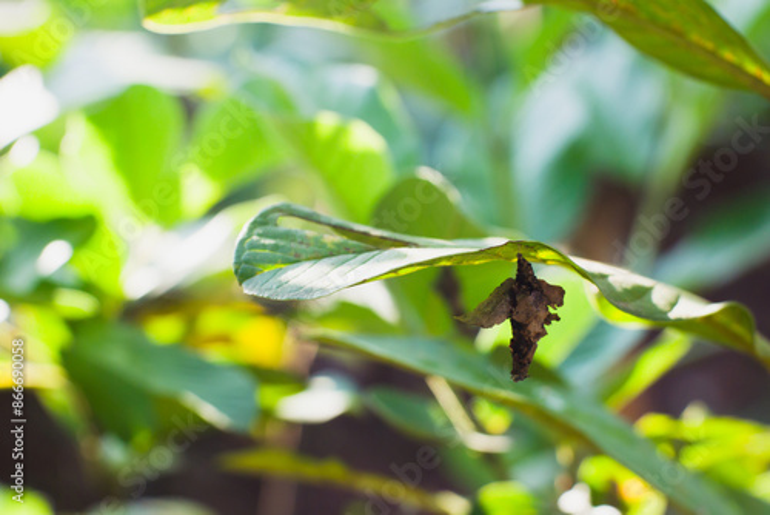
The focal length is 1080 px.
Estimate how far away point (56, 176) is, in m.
0.427
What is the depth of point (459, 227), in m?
0.328
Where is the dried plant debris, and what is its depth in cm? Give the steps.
Position in the image: (521, 313)
Opposite edges: (513, 380), (527, 261)
Size in pixels = √((527 - 513)² + (380 - 261)²) = 120 px
Physical size ≈ 2.9 cm
Distance from the camera = focal length × physical size / size in pixels = 1080 × 2.9 / 120 = 26.1 cm
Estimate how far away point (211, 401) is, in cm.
39.0
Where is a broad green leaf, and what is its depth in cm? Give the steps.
Position in the image: (154, 381)
Opposite edges: (63, 358), (256, 406)
Size in pixels = √((256 - 63)² + (406 - 358)²) = 199 px
Physical size ≈ 7.4 cm
Distance from the camera = focal length × physical size / size in pixels = 1080 × 7.4 / 199 = 40.2 cm
